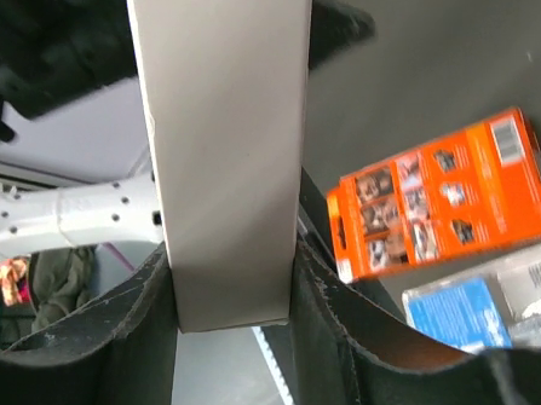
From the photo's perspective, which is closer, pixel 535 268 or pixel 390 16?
pixel 535 268

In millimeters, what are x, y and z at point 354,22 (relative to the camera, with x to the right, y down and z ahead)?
(45, -97, 253)

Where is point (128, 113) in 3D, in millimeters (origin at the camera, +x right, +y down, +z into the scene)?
(-228, -144, 750)

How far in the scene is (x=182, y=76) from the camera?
0.09 meters

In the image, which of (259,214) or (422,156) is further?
(422,156)

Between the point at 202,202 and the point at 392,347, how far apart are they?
0.05 m

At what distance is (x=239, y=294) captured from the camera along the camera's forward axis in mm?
127

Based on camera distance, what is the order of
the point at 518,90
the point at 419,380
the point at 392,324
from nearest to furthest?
the point at 419,380 < the point at 392,324 < the point at 518,90

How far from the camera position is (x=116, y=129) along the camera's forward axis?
76.2 cm

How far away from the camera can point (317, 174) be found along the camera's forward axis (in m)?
0.54

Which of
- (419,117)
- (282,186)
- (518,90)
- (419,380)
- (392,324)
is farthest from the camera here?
(419,117)

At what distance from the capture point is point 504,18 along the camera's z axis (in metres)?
0.41

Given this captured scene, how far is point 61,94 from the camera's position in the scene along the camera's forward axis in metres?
0.26

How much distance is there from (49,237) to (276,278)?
39.2 cm

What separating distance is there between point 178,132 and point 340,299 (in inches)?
1.86

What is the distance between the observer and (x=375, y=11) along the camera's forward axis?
0.52m

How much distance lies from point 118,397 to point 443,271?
38.6cm

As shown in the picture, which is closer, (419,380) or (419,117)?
(419,380)

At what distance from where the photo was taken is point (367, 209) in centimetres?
45.1

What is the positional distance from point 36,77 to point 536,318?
368 mm

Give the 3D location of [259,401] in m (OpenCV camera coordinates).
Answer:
(-0.012, 0.220, 0.528)

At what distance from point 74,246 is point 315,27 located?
0.34 metres

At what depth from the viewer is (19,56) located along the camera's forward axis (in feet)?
0.76
